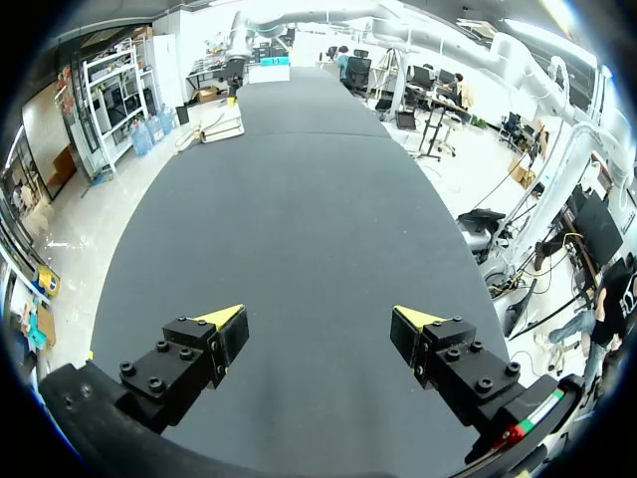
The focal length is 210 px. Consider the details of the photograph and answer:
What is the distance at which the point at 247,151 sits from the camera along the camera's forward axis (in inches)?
19.48

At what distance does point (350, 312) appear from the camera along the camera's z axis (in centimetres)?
25.4

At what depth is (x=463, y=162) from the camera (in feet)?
7.391

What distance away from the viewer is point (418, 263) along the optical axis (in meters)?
0.305

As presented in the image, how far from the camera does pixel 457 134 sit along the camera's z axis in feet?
10.003

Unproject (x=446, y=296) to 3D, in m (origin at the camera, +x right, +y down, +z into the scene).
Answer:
(0.194, 0.090, 0.268)

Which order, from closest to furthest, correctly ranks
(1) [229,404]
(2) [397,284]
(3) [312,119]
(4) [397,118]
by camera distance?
(1) [229,404] → (2) [397,284] → (3) [312,119] → (4) [397,118]

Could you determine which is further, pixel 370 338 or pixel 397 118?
pixel 397 118

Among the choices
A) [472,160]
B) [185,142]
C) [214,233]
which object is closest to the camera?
[214,233]

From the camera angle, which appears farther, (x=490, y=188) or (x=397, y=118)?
(x=490, y=188)

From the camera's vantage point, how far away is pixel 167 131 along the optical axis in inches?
100.66

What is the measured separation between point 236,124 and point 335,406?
2.301ft

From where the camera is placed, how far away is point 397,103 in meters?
1.734

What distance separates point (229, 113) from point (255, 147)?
198 millimetres

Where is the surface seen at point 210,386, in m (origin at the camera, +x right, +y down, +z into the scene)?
(-0.045, 0.063, 0.063)

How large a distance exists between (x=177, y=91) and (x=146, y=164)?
267.0 centimetres

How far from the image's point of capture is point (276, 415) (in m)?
0.166

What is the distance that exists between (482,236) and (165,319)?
53.37 inches

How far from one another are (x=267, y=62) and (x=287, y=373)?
2.480 m

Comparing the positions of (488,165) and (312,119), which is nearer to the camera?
(312,119)

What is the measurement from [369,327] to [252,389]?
0.162 meters

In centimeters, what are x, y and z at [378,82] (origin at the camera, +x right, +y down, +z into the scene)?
(139.2, -357.4, 375.6)

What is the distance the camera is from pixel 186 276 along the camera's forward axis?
26.7 cm
